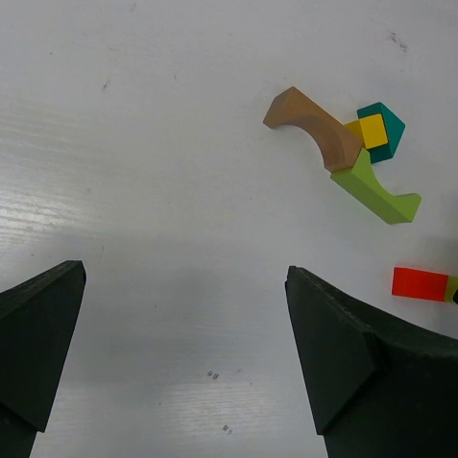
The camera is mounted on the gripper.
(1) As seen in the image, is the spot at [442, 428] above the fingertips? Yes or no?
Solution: No
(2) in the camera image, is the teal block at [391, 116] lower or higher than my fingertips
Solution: Higher
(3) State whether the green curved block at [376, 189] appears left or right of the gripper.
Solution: right
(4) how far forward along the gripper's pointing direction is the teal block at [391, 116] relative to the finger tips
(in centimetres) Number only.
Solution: 18.6
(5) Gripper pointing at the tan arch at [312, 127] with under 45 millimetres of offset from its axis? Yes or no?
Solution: No
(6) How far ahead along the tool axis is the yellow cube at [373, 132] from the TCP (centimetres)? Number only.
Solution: 16.9
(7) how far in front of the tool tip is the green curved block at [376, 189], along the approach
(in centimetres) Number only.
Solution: 13.4
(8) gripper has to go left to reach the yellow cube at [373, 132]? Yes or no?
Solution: No
